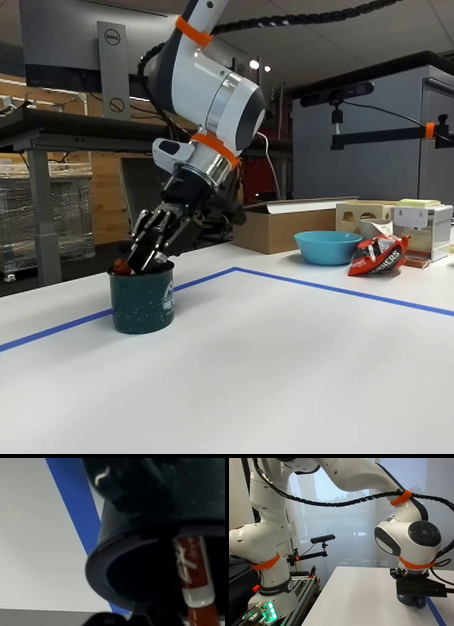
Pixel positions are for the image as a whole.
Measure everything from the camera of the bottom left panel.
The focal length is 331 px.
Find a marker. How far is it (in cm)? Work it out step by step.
Location: (196, 576)
Edges: (183, 597), (214, 591)
Size in pixels = √((214 - 183)² + (597 - 591)²) = 32 px
Physical size ≈ 1.6 cm
Depth = focal length · physical size / size in pixels = 331 · 1.6 / 32 = 16.6 cm
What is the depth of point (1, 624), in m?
1.12
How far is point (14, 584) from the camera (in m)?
0.39
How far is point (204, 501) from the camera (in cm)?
11.8
